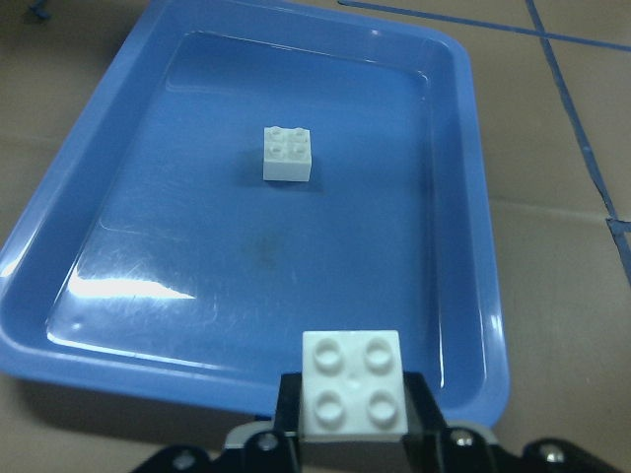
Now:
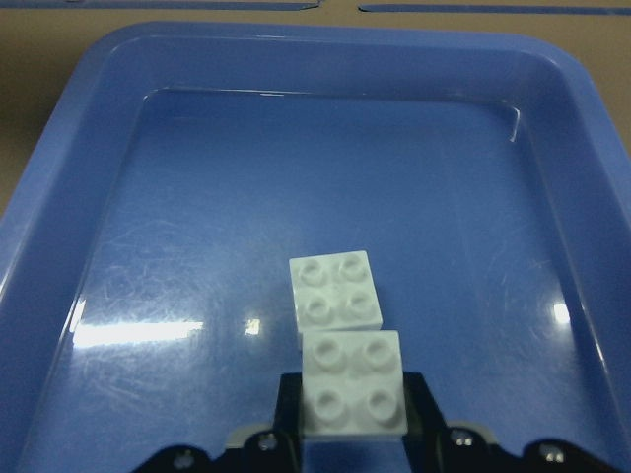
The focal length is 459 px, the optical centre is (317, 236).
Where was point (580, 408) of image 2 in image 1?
[415, 229]
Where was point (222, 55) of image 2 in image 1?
[238, 14]
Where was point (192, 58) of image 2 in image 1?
[219, 13]
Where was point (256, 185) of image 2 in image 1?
[249, 96]
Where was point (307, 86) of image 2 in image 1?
[291, 43]
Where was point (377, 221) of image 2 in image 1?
[321, 125]
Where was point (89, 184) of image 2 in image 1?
[146, 76]
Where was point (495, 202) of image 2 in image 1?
[397, 126]
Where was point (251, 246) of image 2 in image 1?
[242, 127]
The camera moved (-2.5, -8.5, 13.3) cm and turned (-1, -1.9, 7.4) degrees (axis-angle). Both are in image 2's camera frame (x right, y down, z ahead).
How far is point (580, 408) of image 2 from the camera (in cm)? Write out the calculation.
In image 1: (415, 229)
Lens distortion: small
With the camera's turn undone = (415, 229) rotated by (1, 1.9, -7.4) degrees = (429, 207)
Shift in y = 207 - 408 = -201 px
Pixels from centre = 207 - 236 = -29 px
Depth = (focal length * move down - pixels from centre * move ahead) / shift = (459 * (-8.5) - (-29) * 13.3) / (-201) = (-3901.5 - (-385.7)) / (-201) = -3515.8 / (-201) = 17.5 cm
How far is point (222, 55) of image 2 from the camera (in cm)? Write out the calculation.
In image 1: (238, 14)
Lens distortion: small
With the camera's turn undone = (238, 14) rotated by (1, 1.9, -7.4) degrees = (225, 17)
Shift in y = 17 - 55 = -38 px
Pixels from centre = 17 - 236 = -219 px
Depth = (focal length * move down - pixels from centre * move ahead) / shift = (459 * (-8.5) - (-219) * 13.3) / (-38) = (-3901.5 - (-2912.7)) / (-38) = -988.8 / (-38) = 26.0 cm
